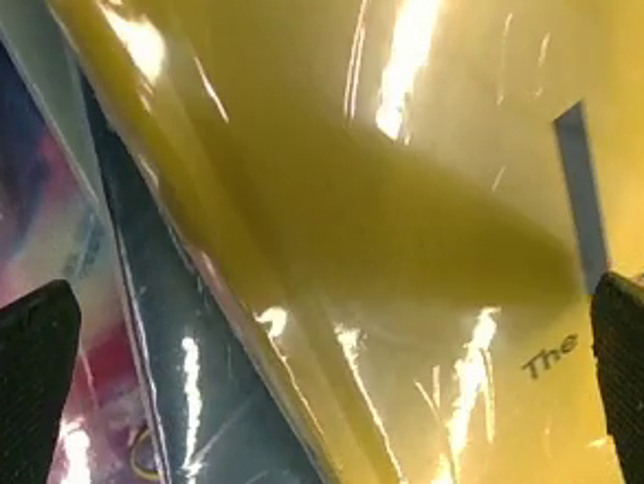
Question: Of point (115, 71) and point (229, 454), which has the smaller depth?
Answer: point (115, 71)

Question: Of point (262, 480) and point (550, 218), which has the smaller depth?
Answer: point (550, 218)

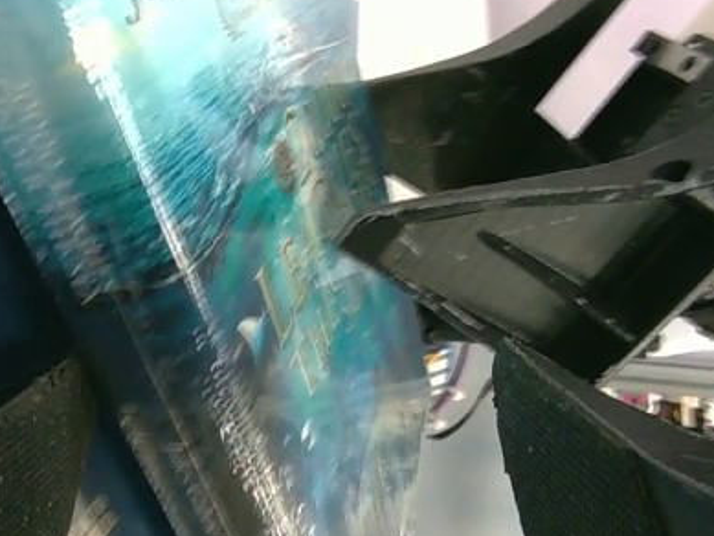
Question: Of point (619, 145) and point (645, 445), which has the smaller depth?
Answer: point (645, 445)

Question: Of point (136, 120) and point (312, 201), which has the smaller depth?
Answer: point (136, 120)

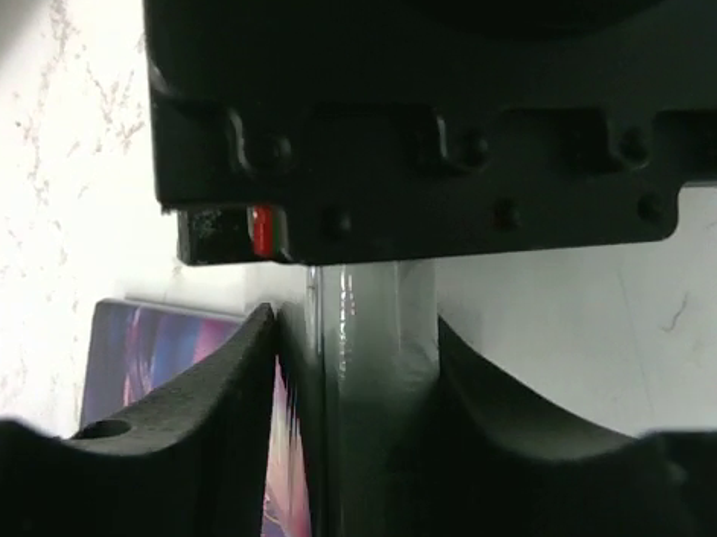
Question: Of point (63, 297) and point (353, 504), which has the smaller depth?
Answer: point (353, 504)

Question: Of point (156, 271) and point (92, 49), which has the smaller depth?
Answer: point (156, 271)

